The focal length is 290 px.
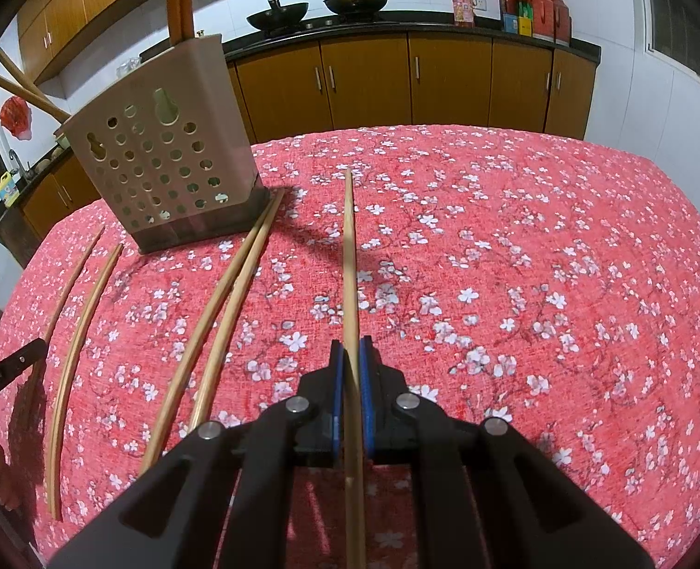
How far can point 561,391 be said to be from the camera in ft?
0.329

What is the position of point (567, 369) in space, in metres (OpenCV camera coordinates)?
(0.107, 0.043, 0.106)

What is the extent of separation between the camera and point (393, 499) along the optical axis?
0.088m

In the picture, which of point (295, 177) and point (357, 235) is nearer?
point (357, 235)

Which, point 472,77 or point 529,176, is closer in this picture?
point 529,176

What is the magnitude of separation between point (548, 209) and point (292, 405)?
0.226 m

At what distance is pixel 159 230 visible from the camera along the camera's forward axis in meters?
0.194

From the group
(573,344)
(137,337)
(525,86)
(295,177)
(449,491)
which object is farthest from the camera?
(525,86)

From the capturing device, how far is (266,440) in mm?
64

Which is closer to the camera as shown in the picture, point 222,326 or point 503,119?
point 222,326

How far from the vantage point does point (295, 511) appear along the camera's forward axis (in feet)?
0.285

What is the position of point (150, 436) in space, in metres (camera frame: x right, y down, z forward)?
(-0.106, 0.082, 0.108)

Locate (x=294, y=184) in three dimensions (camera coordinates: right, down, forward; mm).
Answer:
(-48, -86, 234)

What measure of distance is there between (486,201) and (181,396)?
23.9 centimetres

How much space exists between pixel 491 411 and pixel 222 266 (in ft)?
0.587

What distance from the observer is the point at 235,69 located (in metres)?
0.909

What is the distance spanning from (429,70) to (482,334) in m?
1.331

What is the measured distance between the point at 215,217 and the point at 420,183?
162 mm

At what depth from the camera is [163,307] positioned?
0.536 feet

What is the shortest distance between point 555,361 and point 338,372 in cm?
10.6

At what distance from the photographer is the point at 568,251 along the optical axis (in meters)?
0.152

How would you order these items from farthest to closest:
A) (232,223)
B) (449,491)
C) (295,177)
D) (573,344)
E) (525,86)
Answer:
(525,86) > (295,177) > (232,223) > (573,344) > (449,491)

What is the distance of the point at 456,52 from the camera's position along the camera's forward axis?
35.19 inches
